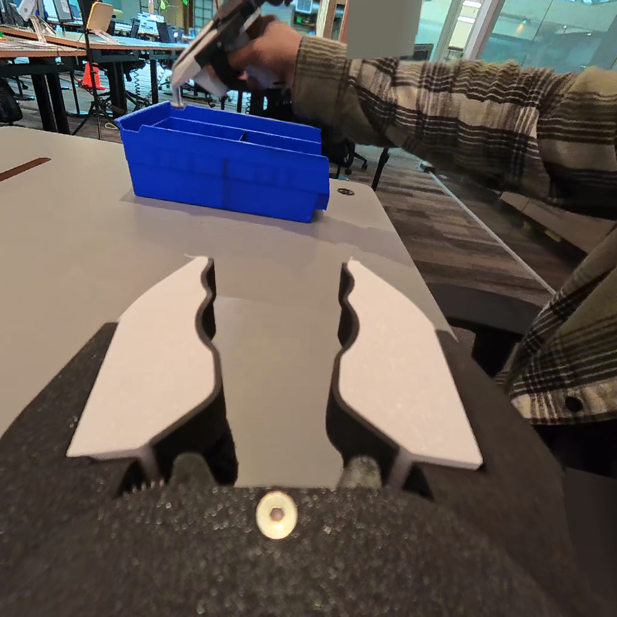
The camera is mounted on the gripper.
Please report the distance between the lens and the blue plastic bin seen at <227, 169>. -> 43.4 centimetres
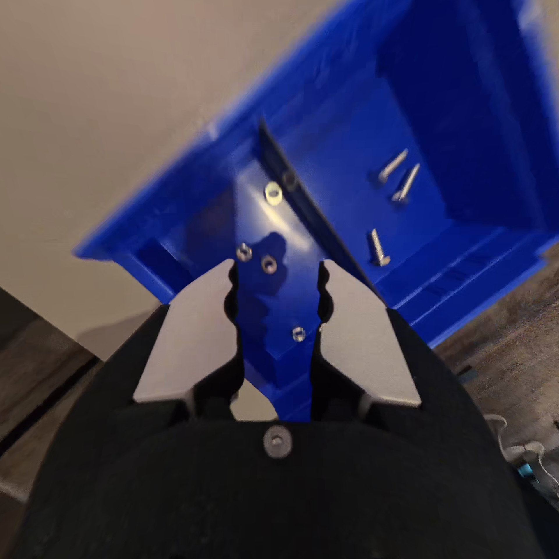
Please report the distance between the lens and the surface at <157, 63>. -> 19.3 centimetres
